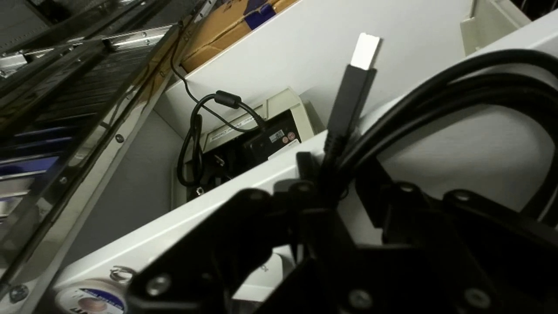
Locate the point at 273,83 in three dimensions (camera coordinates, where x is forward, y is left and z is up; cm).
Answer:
(52.0, 1.2, 12.1)

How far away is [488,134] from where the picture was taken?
0.16m

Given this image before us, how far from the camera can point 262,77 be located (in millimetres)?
514

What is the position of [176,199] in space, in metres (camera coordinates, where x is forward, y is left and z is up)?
(0.463, 0.150, -0.060)

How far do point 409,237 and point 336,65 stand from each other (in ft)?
1.45

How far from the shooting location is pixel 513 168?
6.94 inches

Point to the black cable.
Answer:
(457, 80)

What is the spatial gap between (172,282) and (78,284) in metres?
0.20

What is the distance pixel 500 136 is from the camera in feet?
0.54

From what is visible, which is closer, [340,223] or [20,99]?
[340,223]

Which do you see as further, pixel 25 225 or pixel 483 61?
pixel 25 225

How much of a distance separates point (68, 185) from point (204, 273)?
26.2 centimetres

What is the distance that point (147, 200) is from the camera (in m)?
0.42

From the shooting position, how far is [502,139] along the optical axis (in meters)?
0.16

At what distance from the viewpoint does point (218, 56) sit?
50.0 cm

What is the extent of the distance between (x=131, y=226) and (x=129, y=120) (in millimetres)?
132

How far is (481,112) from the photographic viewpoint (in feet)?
0.51

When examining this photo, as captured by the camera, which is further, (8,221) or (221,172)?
(221,172)
